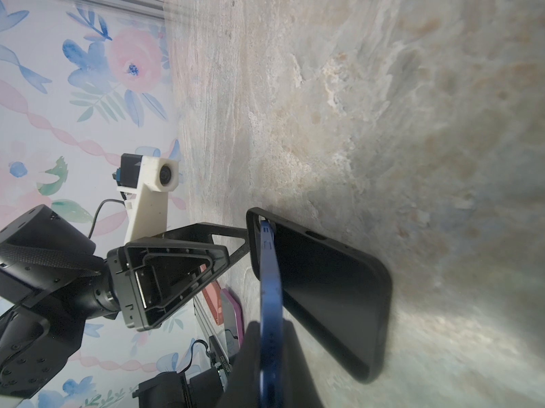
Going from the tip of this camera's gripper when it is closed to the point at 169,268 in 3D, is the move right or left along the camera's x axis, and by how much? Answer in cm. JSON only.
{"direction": "left", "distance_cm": 8.4}

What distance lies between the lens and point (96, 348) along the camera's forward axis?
0.577 meters

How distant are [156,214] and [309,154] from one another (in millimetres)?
169

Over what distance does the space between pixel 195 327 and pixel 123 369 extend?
0.199 metres

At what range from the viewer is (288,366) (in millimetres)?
68

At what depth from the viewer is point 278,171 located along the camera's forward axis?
202mm

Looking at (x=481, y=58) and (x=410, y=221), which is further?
(x=410, y=221)

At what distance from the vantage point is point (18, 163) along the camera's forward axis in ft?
1.587

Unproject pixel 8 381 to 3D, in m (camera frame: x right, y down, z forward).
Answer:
(-0.246, 0.155, 0.208)

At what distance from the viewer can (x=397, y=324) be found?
0.120m

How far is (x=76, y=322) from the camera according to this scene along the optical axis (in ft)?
0.772

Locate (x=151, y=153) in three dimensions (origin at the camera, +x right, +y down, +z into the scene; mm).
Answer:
(-328, -128, 616)

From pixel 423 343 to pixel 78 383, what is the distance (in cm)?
80.3

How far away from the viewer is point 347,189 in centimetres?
13.8

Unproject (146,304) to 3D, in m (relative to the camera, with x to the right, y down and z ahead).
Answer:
(-0.096, 0.072, 0.174)

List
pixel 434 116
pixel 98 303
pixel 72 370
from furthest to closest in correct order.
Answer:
pixel 72 370, pixel 98 303, pixel 434 116

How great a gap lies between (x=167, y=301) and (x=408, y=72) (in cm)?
20.4

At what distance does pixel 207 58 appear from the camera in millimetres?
326

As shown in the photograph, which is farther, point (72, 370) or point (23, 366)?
point (72, 370)

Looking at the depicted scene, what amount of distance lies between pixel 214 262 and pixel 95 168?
1.811 ft

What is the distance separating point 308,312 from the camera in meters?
0.171

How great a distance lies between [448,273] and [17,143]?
74.4 cm

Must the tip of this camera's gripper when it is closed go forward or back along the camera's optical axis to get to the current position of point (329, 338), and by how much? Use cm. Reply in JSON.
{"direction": "forward", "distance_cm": 6.1}

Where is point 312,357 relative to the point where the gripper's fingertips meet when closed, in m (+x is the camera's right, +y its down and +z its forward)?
(0.035, 0.069, 0.096)

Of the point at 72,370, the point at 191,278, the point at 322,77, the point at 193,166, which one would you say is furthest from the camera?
the point at 72,370

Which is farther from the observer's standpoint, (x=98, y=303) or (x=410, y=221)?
(x=98, y=303)

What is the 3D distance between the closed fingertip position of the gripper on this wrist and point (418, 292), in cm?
7.3
